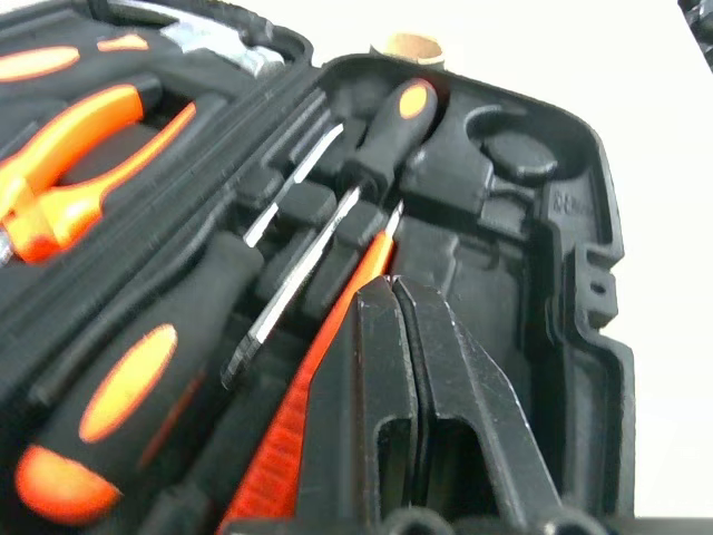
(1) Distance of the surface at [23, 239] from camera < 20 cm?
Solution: Yes
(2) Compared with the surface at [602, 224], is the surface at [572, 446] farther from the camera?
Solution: No
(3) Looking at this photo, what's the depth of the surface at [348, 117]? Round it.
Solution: About 21 cm
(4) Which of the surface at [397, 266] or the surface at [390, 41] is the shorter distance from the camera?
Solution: The surface at [397, 266]
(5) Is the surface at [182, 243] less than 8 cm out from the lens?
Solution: No
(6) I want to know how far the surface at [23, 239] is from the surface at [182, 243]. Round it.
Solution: About 4 cm
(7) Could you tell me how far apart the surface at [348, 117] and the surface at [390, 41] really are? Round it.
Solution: About 11 cm
